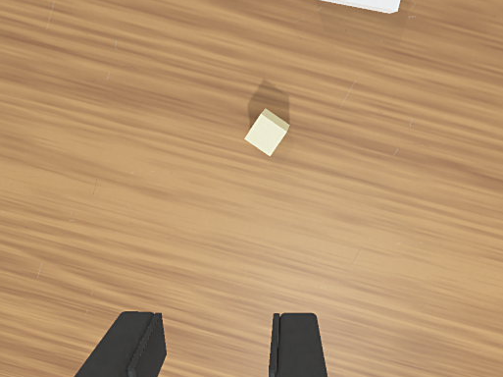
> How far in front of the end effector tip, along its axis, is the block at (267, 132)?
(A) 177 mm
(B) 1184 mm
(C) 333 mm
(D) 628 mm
A
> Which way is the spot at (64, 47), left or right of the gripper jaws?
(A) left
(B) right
A
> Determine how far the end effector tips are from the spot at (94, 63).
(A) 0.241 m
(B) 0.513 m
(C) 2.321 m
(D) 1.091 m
A
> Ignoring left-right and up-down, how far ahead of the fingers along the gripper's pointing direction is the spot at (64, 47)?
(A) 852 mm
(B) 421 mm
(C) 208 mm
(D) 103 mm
C
